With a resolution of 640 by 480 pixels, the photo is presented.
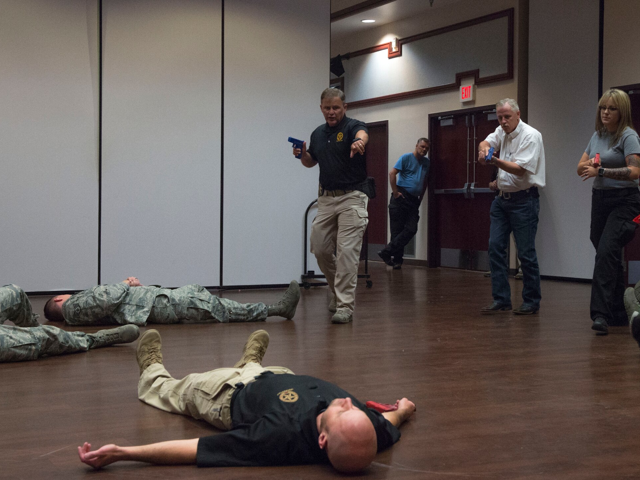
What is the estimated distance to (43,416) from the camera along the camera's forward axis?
239 centimetres

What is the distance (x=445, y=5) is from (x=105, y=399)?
26.1 feet

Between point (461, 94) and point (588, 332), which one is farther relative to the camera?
point (461, 94)

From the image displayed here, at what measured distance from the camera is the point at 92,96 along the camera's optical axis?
607 cm

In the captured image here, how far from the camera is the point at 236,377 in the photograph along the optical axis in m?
2.29

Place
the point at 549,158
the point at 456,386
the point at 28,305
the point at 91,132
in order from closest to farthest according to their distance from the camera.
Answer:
the point at 456,386, the point at 28,305, the point at 91,132, the point at 549,158

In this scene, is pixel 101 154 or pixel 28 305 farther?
pixel 101 154

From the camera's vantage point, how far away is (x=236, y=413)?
2.14 m

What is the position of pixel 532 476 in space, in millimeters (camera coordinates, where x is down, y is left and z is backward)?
(632, -569, -1869)

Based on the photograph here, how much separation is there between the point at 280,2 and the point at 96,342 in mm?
4266

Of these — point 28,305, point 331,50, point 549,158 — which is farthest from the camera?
point 331,50

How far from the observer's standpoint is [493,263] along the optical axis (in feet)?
16.5

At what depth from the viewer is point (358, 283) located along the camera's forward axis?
7.33m

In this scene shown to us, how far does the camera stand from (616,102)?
4198 millimetres

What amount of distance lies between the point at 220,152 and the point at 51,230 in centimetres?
164

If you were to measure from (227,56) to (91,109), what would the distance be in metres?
1.35

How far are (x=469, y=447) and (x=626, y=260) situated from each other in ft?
18.3

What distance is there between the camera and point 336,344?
379 cm

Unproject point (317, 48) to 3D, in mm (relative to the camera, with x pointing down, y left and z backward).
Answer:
(-1899, 26, -6926)

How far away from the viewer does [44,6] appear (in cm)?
587

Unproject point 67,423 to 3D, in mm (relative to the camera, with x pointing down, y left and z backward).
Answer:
(608, 836, -2317)

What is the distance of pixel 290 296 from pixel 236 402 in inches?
96.5

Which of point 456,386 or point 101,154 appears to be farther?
point 101,154
